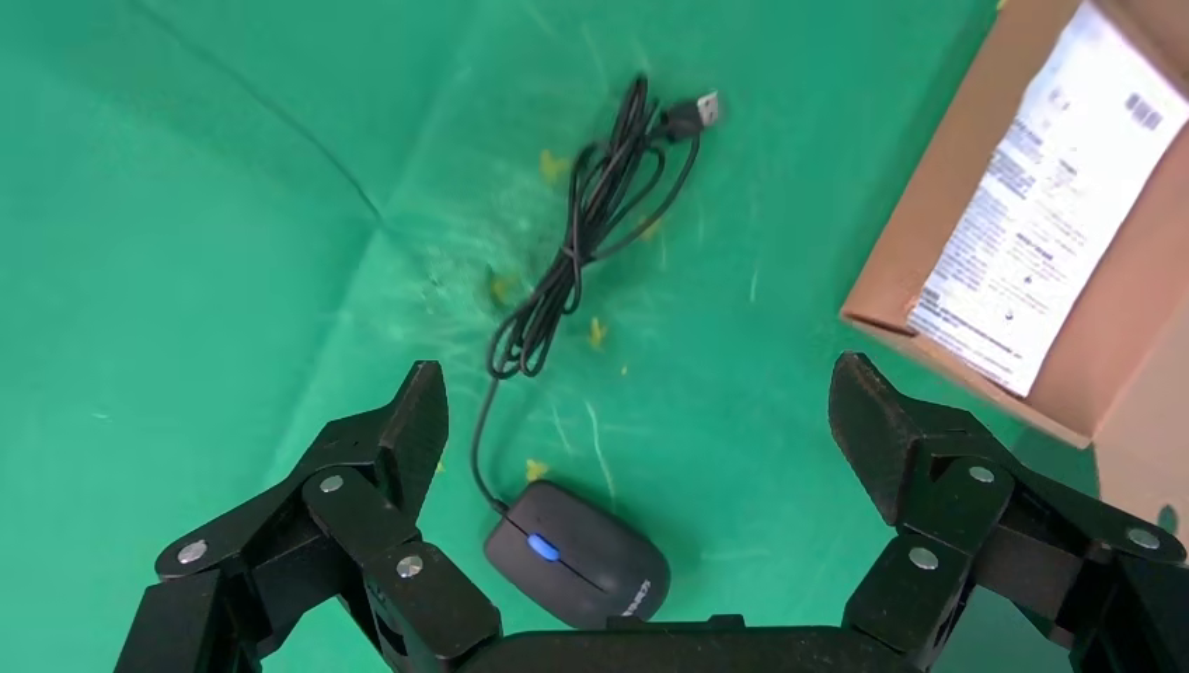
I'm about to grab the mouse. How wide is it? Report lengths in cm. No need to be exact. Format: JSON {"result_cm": 5}
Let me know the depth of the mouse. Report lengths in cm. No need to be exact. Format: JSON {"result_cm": 28}
